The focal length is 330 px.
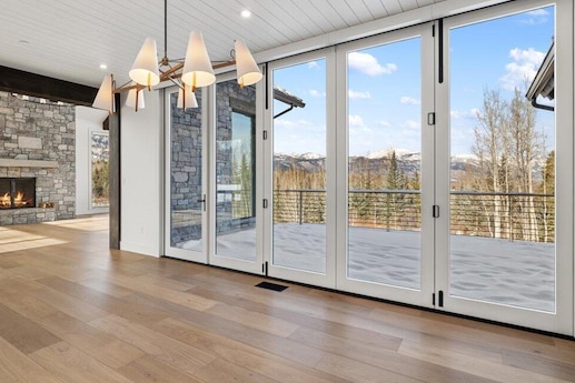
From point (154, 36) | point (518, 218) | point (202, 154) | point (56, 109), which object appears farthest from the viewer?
point (56, 109)

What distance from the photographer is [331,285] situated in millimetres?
3663

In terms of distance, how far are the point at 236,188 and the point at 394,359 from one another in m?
2.78

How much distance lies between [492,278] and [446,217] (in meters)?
0.75

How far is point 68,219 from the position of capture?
9.79m

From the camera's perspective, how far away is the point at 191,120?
15.5 ft

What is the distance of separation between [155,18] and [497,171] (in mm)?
3422

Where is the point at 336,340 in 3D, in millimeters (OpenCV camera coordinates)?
(362, 1121, 2562)

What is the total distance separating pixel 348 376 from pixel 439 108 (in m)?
2.35

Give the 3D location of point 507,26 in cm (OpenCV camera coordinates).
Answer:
(184, -139, 288)

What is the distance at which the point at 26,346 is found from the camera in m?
2.29

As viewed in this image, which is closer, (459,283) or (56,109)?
(459,283)

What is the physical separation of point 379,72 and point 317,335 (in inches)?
101

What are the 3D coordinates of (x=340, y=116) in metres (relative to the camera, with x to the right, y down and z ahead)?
(0.56, -0.80, 3.56)

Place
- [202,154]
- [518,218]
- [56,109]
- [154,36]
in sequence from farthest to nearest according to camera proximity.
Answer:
[56,109] > [202,154] > [154,36] > [518,218]

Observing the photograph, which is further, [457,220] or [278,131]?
[278,131]

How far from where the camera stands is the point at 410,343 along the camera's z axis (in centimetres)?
253

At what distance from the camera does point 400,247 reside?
3.58m

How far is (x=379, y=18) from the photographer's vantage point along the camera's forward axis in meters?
3.20

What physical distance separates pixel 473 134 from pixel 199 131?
333cm

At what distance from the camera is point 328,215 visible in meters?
3.65

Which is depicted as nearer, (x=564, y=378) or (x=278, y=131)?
(x=564, y=378)

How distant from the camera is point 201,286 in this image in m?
3.74
